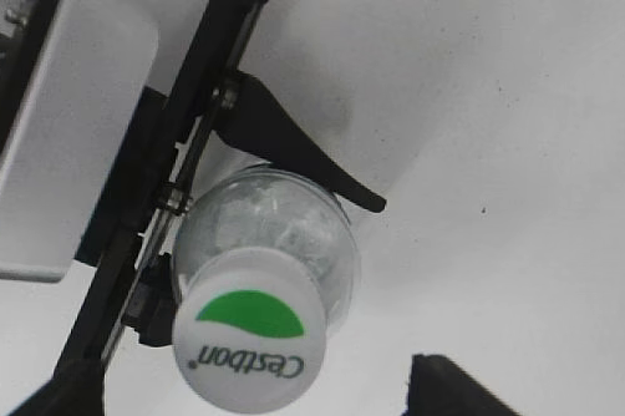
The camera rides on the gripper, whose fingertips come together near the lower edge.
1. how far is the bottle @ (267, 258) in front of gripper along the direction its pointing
roughly 1.8 centimetres
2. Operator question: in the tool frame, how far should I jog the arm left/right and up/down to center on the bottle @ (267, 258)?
0.2 centimetres right, 2.4 centimetres up
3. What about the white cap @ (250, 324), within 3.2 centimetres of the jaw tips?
yes
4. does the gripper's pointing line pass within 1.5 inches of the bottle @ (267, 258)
yes
